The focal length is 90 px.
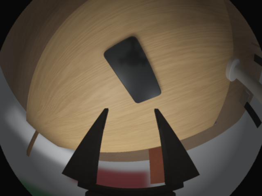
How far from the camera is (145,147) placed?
47.8 centimetres

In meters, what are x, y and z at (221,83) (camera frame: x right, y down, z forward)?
(0.313, -0.049, 0.181)

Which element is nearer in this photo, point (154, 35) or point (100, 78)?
point (154, 35)

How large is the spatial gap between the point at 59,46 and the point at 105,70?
0.142 metres

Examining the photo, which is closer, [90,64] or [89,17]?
[89,17]

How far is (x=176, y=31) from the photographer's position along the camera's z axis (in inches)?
4.69

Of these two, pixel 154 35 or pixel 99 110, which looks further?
pixel 99 110

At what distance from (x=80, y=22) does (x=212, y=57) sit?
0.324 meters

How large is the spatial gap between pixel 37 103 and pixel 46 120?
0.173m

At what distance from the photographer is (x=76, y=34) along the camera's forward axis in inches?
4.82

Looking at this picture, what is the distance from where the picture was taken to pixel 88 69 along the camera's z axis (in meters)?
0.178

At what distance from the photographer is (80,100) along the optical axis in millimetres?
238

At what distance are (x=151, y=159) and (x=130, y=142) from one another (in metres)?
2.261

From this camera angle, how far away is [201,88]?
7.88 inches

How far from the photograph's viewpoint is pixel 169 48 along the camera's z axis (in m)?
0.145

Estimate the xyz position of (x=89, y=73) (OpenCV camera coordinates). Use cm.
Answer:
(-9.8, -5.9, 18.4)

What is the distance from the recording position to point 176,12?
0.092m
